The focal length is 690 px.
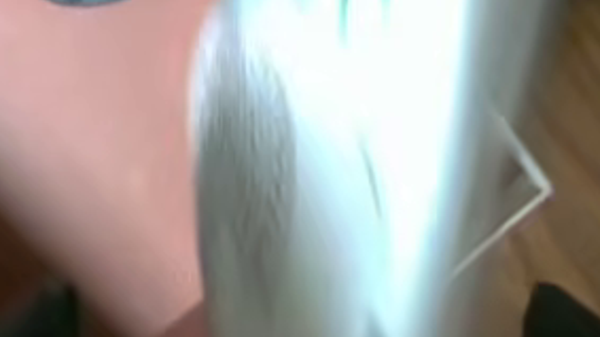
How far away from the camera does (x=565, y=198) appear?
26.0cm

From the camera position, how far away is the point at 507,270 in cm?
26.8

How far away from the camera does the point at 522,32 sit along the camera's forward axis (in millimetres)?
241

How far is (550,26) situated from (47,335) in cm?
20.5

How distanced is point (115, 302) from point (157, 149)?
0.061 m

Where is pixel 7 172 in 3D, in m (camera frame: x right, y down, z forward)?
(-0.104, 0.001, 0.245)

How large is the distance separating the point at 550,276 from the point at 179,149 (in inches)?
5.84

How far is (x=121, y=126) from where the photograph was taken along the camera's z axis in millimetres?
242

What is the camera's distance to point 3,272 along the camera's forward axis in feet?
0.840

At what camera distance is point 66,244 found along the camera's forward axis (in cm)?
25.4

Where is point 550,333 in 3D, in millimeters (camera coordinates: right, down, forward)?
(31, 20, 88)

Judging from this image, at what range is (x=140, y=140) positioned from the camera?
24.4cm

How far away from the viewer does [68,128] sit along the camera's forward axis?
24.2cm

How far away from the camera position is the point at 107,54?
0.235 m

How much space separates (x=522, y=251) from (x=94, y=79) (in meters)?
0.170

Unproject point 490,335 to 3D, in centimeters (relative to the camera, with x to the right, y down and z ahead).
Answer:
(7.4, 6.4, 27.5)
